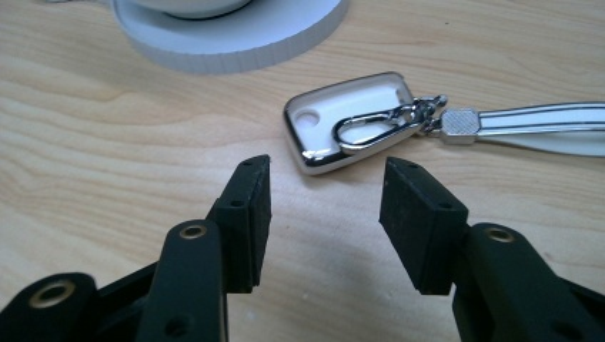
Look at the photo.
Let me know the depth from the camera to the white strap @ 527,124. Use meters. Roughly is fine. about 0.14 m
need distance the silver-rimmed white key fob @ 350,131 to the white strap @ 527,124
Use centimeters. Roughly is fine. about 8 cm
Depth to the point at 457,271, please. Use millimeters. about 73 mm
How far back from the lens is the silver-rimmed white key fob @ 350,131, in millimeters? about 143 mm
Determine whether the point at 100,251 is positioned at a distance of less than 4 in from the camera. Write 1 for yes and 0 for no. 0
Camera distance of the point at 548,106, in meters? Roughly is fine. about 0.14 m
